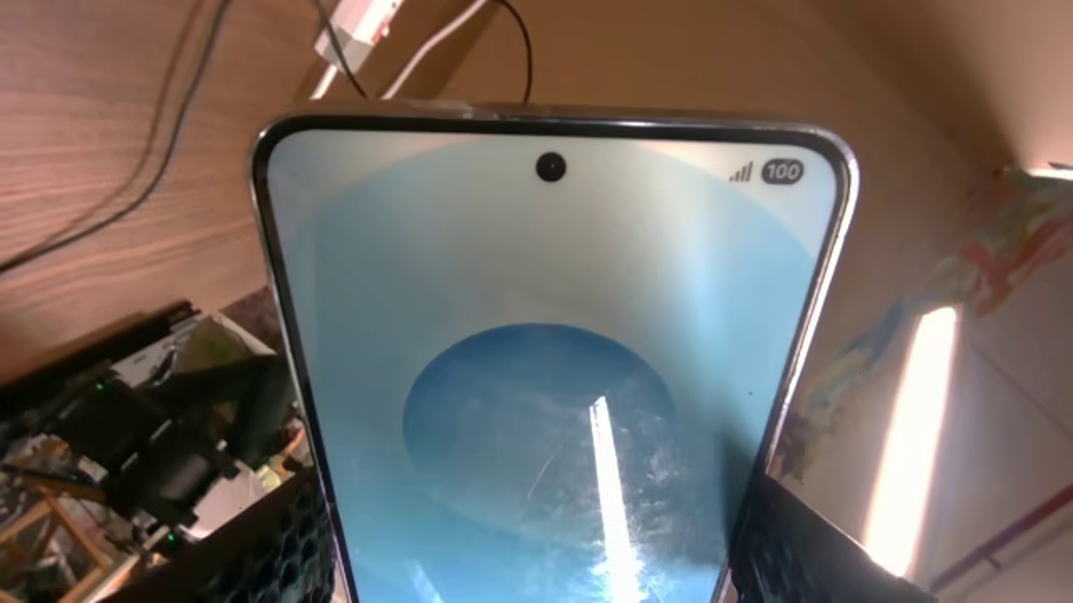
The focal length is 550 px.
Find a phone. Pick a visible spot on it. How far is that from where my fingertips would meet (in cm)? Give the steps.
Where the fingertips would meet: pixel (531, 495), depth: about 9.5 cm
Phone: pixel (549, 267), depth: about 7.0 cm
Forward = object depth - fingertip depth = 7.0 - 9.5 = -2.5 cm
Right of the fingertips: about 0.2 cm
Down from the fingertips: about -3.8 cm
Straight-line distance = sqrt(forward^2 + right^2 + down^2) = sqrt((-2.5)^2 + 0.2^2 + (-3.8)^2) = 4.6 cm
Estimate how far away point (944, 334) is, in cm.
191.9
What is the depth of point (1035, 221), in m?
2.152
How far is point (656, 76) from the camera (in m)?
0.798
